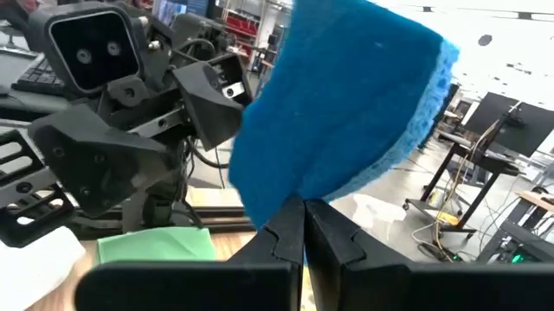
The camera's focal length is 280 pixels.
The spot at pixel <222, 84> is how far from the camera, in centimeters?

About 22.6 centimeters.

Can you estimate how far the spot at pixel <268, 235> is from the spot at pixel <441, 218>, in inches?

About 146.1 inches.

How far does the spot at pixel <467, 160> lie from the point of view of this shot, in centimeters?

About 290.2 centimeters.

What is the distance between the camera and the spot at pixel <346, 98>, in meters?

About 0.096 meters.

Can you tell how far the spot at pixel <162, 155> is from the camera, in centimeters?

About 12.5 centimeters.

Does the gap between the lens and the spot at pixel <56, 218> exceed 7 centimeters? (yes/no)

Yes.

